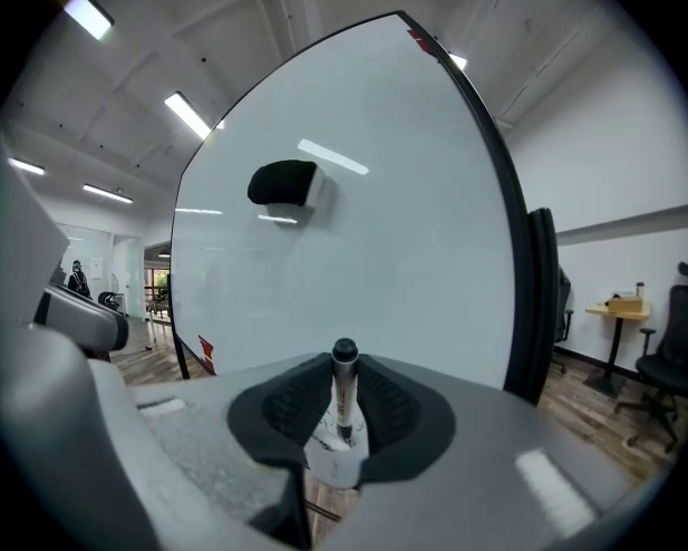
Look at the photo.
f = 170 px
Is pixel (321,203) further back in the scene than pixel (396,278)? yes
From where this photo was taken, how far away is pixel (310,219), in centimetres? 20.5cm
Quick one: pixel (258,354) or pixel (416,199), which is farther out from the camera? pixel (258,354)
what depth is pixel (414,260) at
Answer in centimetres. 15.2cm
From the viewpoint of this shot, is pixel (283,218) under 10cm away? no
